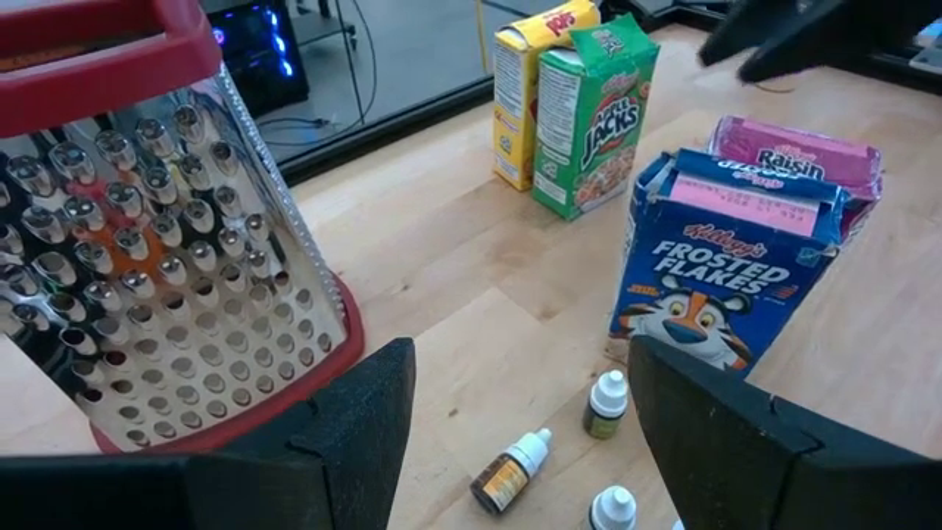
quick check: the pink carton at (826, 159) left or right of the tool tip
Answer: Right
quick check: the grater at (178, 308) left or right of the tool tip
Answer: Left
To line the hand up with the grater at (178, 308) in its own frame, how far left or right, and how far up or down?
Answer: 5.5 in left; 1.2 in down
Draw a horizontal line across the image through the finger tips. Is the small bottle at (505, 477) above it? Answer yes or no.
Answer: No
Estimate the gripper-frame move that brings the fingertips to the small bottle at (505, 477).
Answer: 0.1 in right; 4.4 in down; 3.1 in forward
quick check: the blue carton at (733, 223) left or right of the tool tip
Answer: Right
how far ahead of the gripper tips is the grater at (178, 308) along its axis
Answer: 3.6 in
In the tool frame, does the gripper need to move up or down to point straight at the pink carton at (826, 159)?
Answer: Up
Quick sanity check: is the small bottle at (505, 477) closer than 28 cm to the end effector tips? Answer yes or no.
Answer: Yes
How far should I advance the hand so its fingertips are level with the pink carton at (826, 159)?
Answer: 4.8 in
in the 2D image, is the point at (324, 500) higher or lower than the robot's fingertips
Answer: Lower
